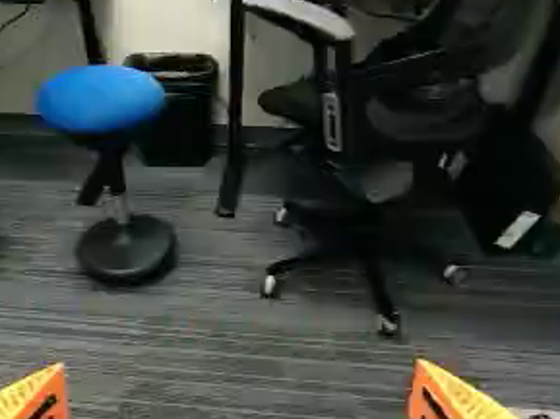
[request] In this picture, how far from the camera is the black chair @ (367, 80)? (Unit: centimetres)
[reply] 100.7 centimetres
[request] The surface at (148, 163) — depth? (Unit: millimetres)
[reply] 2032 millimetres
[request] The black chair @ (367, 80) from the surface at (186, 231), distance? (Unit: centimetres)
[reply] 87.6 centimetres
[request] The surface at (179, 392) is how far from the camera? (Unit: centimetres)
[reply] 107.7 centimetres
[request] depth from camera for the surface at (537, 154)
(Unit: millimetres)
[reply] 1710 millimetres
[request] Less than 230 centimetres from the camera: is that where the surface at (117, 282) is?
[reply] yep
